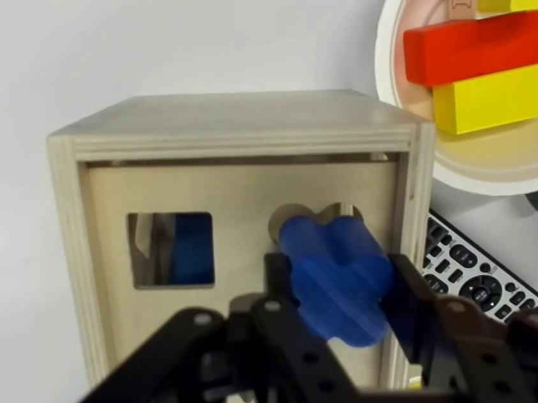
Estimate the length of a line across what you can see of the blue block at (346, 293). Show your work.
True size ~ 4.8 cm
Edge pixels: (326, 223), (362, 346)
Size in pixels = sqrt((362 - 326)**2 + (346 - 223)**2) = 128 px
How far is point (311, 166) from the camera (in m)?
0.178
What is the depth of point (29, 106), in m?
0.299
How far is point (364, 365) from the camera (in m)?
0.210
